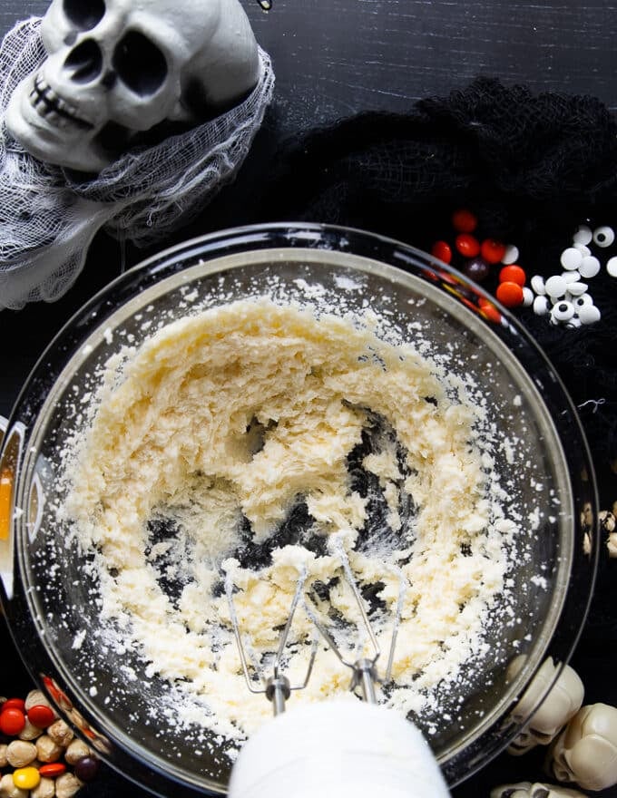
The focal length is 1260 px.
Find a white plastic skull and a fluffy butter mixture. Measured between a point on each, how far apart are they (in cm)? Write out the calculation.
White plastic skull: pixel (549, 705), depth ≈ 54.9 cm
Fluffy butter mixture: pixel (278, 506), depth ≈ 58.9 cm
Offset across the image ≈ 14.6 cm
Depth offset = 58.9 − 54.9 = 4.0 cm
Distance = √(offset across the image² + depth offset²) = √(14.6² + 4.0²) = 15.1 cm
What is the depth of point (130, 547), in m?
0.561
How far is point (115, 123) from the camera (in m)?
0.538
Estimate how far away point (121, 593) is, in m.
0.554
